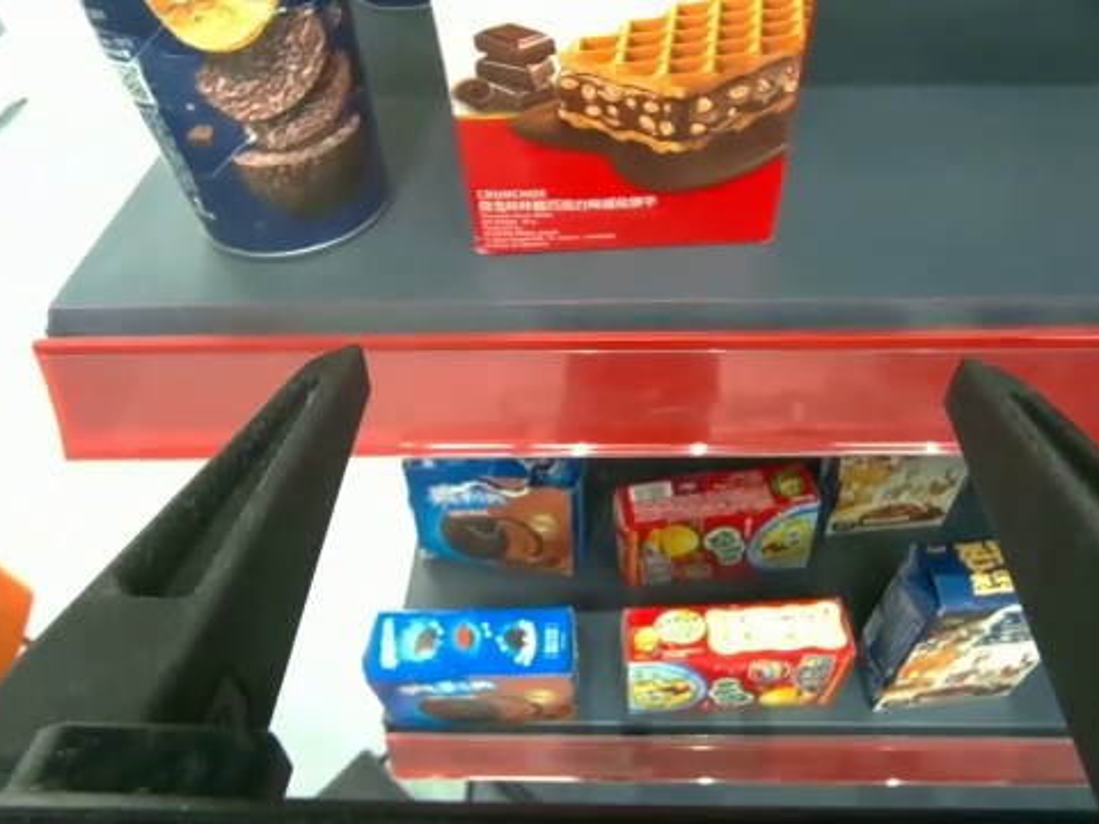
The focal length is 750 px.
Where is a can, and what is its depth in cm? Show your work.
Location: (239, 69)
Edges: (153, 135), (366, 90)
Apparent span = sqrt((366 - 153)^2 + (135 - 90)^2) = 218 px
Real span: about 6.6 cm
Distance = focal length * real span / apparent span = 750 * 6.6 / 218 = 22.7 cm
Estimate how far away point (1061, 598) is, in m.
0.095
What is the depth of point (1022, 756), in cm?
52.5
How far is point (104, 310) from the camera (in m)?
0.240
